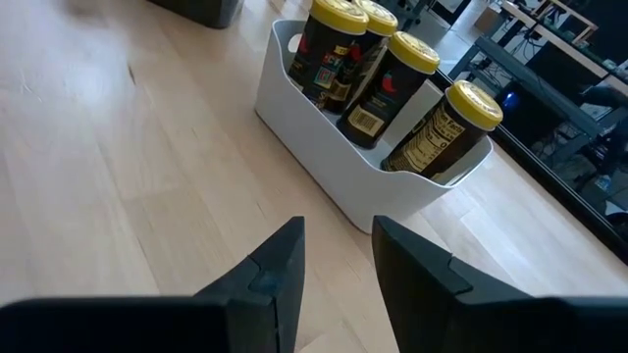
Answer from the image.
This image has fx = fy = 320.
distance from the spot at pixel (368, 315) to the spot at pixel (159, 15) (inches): 14.6
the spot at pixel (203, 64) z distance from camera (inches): 12.9
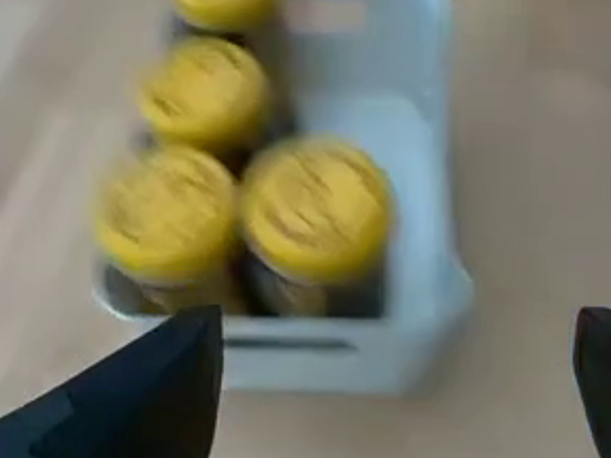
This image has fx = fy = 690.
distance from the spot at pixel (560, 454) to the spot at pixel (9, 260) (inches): 11.1
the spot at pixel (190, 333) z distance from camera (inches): 3.6
